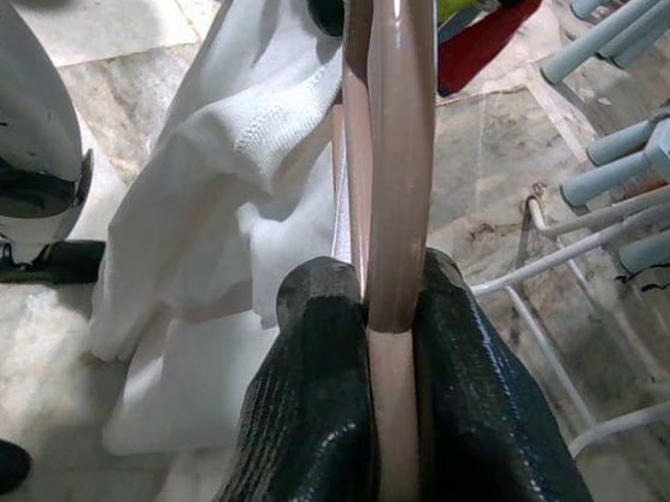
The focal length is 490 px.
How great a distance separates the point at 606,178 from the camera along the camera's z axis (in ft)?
3.934

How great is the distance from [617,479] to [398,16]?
123.3 cm

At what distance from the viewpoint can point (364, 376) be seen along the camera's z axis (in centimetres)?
6.3

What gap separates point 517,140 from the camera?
1.271m

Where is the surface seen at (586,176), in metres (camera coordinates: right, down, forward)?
(0.634, -0.189, 1.233)

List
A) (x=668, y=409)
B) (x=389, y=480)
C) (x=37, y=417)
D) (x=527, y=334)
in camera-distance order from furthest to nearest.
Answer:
(x=527, y=334) > (x=668, y=409) > (x=37, y=417) > (x=389, y=480)

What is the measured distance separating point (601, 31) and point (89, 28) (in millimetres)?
1246

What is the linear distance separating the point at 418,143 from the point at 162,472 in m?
0.766

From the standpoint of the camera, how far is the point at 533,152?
1.283 meters

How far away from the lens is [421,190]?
0.065m

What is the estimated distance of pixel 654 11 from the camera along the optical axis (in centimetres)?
133.0

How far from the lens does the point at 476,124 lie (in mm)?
1226

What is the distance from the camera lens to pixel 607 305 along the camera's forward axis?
1.215m

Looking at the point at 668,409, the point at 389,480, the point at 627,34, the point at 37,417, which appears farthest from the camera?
the point at 627,34

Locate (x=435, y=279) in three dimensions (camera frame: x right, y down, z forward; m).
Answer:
(0.016, 0.005, 0.079)

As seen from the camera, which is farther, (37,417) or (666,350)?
(666,350)

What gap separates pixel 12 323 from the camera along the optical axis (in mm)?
689

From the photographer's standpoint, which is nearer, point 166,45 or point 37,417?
point 37,417

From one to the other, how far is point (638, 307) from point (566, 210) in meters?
0.310

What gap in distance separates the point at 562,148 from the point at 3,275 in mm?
1310

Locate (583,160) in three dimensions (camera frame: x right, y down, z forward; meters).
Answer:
(0.696, -0.254, 1.364)

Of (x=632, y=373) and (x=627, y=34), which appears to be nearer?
(x=632, y=373)
